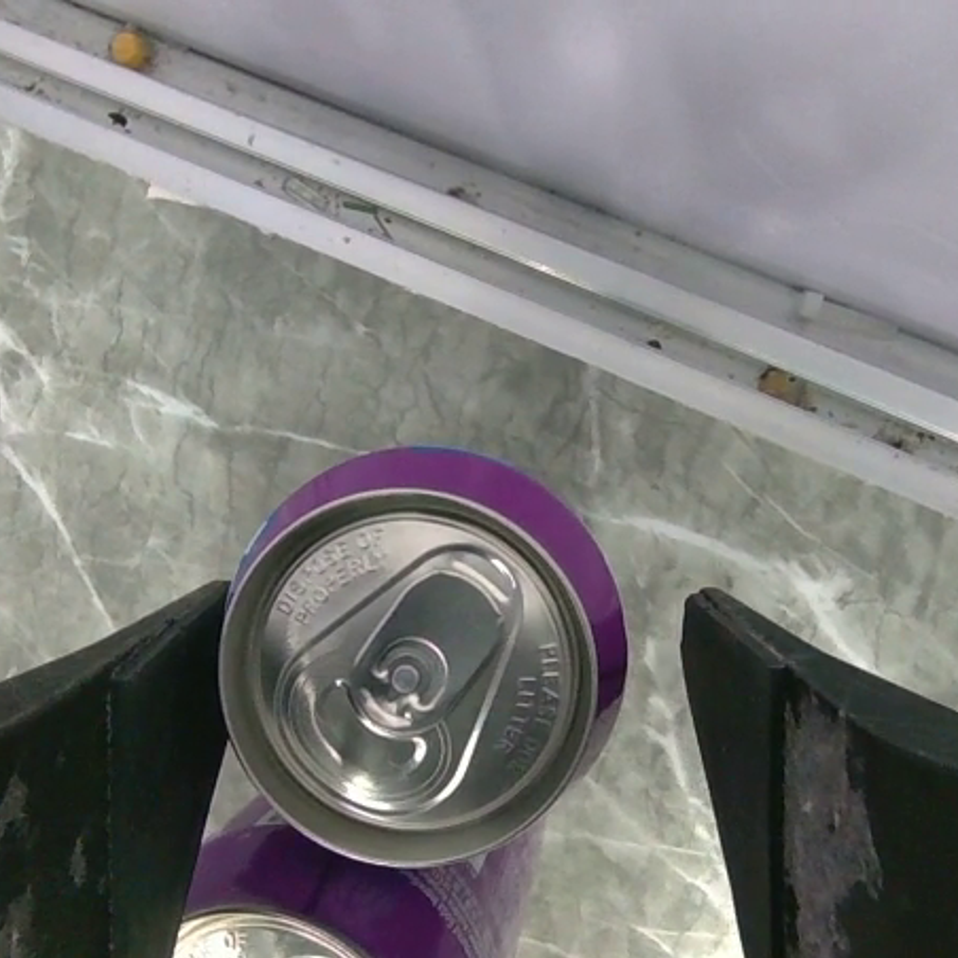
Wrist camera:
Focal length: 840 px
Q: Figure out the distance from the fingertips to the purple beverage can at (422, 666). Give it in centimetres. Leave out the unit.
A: 3.0
